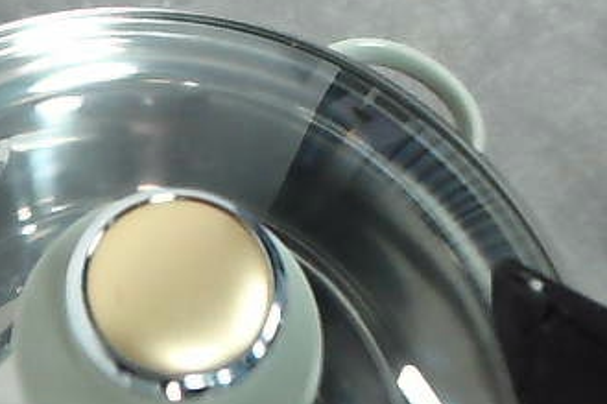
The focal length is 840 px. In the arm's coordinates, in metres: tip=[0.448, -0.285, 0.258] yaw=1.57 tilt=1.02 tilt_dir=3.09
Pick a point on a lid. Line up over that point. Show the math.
Lid: pixel (142, 288)
Spot straight below the gripper: (197, 386)
Gap right in the image ≈ -0.012 m
Gap up in the image ≈ 0.019 m
Image right, in the arm's axes = (cos(yaw), sin(yaw)) = (cos(1.57), sin(1.57)) = (0.001, 1.000)
Image up, in the arm's axes = (-sin(yaw), cos(yaw)) = (-1.000, 0.001)
Move = gap right × image right + gap up × image up = -0.012 × (0.001, 1.000) + 0.019 × (-1.000, 0.001) = (-0.019, -0.012) m
Goal = tip + move = (0.448, -0.285) + (-0.019, -0.012) = (0.429, -0.297) m
Distance to move = √((-0.019)² + (-0.012)²) = 0.022 m
Lined up to begin with (within 0.02 m)? 0.022 ≥ 0.02, so no
